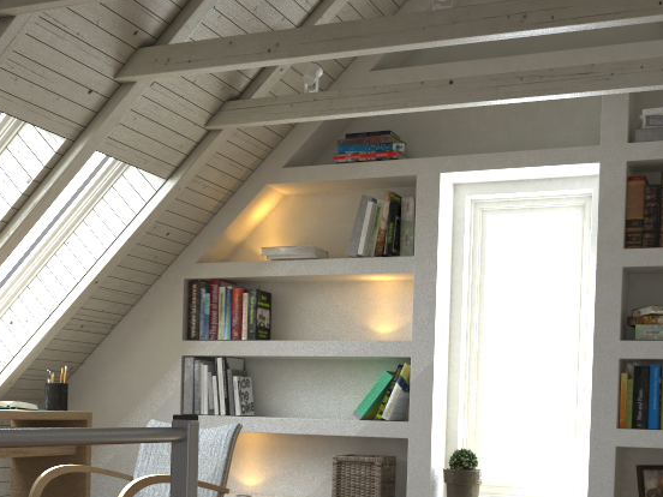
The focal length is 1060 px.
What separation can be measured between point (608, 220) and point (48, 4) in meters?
2.13

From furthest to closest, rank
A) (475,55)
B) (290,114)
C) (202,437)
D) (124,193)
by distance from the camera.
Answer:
(475,55) > (124,193) > (290,114) > (202,437)

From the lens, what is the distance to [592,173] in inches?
165

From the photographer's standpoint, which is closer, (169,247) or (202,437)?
(202,437)

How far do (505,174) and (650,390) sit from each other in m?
1.01

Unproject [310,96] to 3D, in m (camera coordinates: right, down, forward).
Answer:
(-0.08, -0.53, 3.90)

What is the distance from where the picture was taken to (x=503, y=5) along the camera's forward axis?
3046 mm

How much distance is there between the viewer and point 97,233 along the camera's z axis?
166 inches

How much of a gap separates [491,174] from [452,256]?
0.37 m

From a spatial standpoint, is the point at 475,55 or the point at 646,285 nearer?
the point at 646,285

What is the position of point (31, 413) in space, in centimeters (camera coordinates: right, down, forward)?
(-110, 60, 380)

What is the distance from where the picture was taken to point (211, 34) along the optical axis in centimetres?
369

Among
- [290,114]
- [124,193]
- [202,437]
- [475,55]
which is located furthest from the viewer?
[475,55]

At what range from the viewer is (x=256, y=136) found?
14.3 ft

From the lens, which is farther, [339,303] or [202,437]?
[339,303]

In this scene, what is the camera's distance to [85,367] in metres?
4.73

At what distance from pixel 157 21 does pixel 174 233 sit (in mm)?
1200

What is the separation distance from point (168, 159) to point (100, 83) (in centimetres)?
61

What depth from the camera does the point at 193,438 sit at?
5.29 ft

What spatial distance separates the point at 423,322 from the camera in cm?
417

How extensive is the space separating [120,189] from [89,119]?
67cm

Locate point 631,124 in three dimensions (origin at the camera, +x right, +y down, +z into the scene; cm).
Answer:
(110, -45, 409)

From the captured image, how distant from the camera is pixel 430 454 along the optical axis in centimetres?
408
